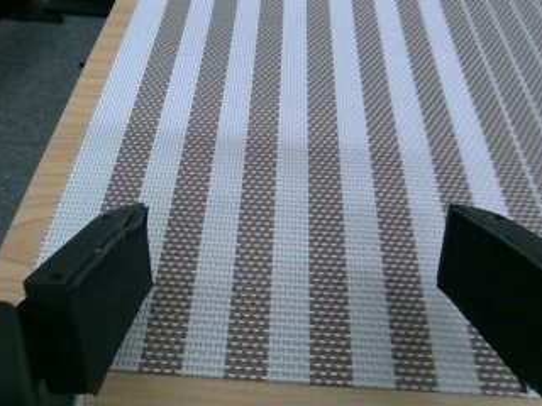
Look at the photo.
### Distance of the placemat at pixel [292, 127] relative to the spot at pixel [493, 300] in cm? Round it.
9 cm.

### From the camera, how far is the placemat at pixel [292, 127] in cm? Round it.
14 cm.

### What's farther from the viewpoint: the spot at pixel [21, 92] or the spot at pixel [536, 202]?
The spot at pixel [21, 92].

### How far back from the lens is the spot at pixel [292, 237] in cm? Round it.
12 cm.

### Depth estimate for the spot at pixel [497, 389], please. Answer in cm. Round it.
10 cm.

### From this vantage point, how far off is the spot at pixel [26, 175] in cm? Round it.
88 cm.

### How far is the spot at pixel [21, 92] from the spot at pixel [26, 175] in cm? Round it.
30 cm.

